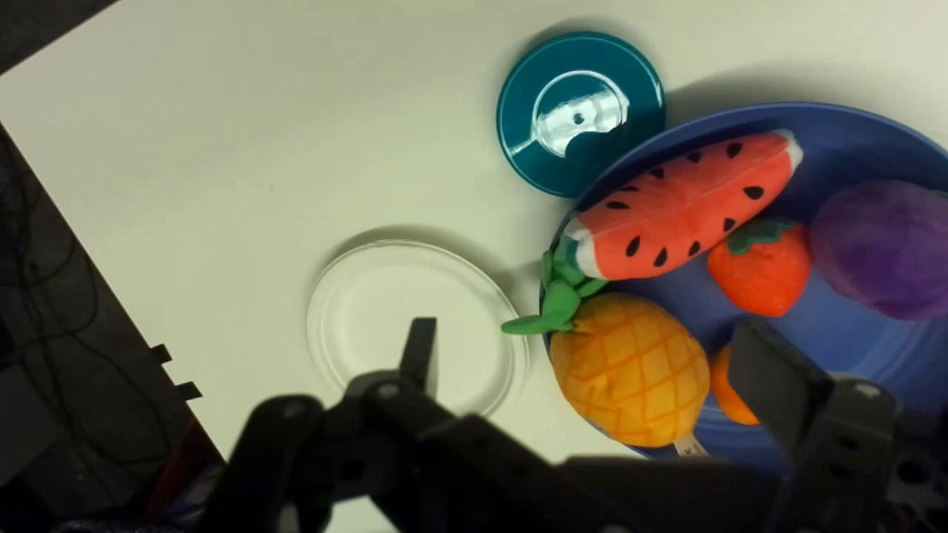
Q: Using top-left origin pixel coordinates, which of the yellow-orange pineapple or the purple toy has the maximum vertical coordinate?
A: the yellow-orange pineapple
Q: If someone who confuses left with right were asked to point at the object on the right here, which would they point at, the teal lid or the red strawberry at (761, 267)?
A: the teal lid
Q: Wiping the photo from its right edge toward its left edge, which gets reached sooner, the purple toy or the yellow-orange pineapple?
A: the purple toy
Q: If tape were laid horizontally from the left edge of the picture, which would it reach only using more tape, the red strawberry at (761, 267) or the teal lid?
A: the red strawberry
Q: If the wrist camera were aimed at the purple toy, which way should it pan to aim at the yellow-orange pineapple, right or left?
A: left
